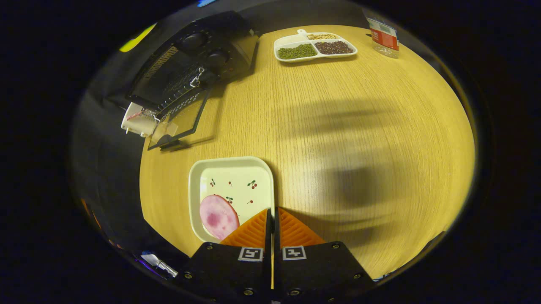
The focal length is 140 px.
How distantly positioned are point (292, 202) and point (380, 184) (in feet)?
0.33

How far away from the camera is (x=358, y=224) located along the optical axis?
103mm

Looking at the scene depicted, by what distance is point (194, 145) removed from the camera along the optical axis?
0.764 feet

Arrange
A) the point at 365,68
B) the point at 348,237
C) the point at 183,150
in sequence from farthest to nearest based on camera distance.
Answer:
the point at 183,150, the point at 365,68, the point at 348,237

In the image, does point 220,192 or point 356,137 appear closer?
point 356,137

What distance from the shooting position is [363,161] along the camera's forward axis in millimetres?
117

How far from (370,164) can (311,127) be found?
81 millimetres

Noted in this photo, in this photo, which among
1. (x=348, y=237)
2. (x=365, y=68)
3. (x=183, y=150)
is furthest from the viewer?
(x=183, y=150)

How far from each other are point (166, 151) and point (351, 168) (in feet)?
1.32

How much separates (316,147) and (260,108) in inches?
4.07

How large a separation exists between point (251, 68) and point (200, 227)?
13.63 inches

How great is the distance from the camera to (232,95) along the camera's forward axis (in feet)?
0.73

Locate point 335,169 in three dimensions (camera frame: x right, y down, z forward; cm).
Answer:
(6.4, 1.7, 12.8)

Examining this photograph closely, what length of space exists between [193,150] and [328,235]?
0.873 ft

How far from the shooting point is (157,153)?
1.071 ft

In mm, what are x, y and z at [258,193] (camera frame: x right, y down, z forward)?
(-16, 51, 154)

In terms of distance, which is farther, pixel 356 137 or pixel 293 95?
pixel 293 95

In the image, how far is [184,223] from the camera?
0.21m

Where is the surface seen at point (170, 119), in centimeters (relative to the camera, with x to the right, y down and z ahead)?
(-22.4, -8.8, 22.7)

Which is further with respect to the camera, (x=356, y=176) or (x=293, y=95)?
(x=293, y=95)

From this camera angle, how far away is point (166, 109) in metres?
0.24

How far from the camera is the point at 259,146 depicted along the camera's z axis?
0.562ft

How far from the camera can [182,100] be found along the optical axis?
22.5 centimetres
